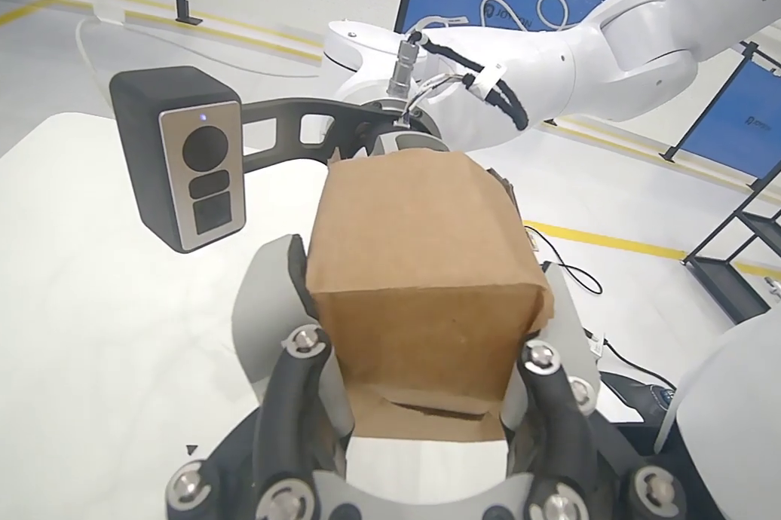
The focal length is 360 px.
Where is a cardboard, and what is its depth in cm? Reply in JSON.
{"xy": [427, 282], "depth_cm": 9.7}
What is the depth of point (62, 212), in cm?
35.0
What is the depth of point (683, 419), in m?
0.403
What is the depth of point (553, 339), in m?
0.098
